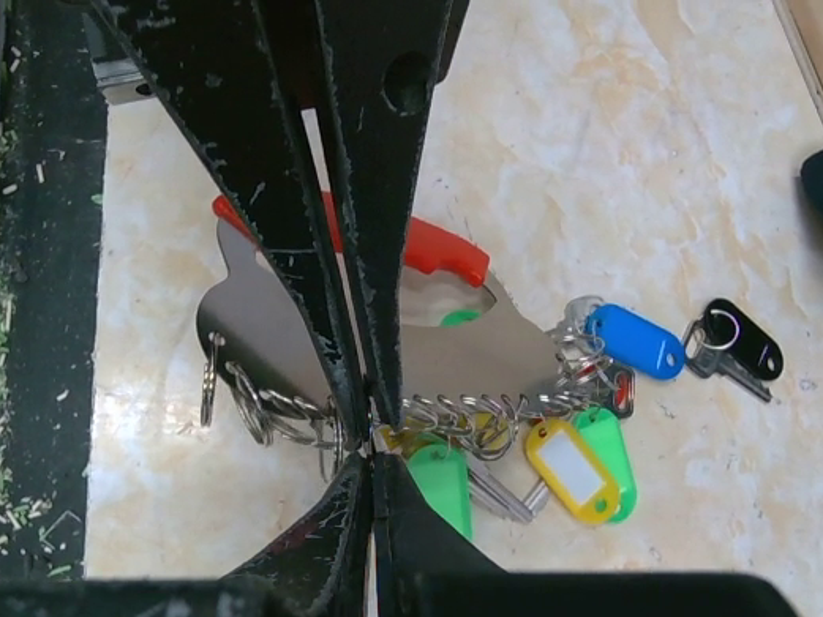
Is it untrue that the blue tag at (637, 343) is not left of the glossy green tag at (436, 466)?
No.
Someone faces the lens and wants the blue tag at (637, 343). Starting from the glossy green tag at (436, 466), which way should they reach, their right or left?
Left.
A scan reads the image's pixels row by row starting from the bottom. Which does it reach first, the blue tag at (637, 343) or the yellow tag at (559, 456)?
The yellow tag.
If the image were mistakenly rotated a full 360 degrees, which side of centre would the yellow tag at (559, 456) land on, right or left?
Right.
For a grab at the centre of this view, which way should the robot correct to get the yellow tag at (559, 456), left or right?
Right.
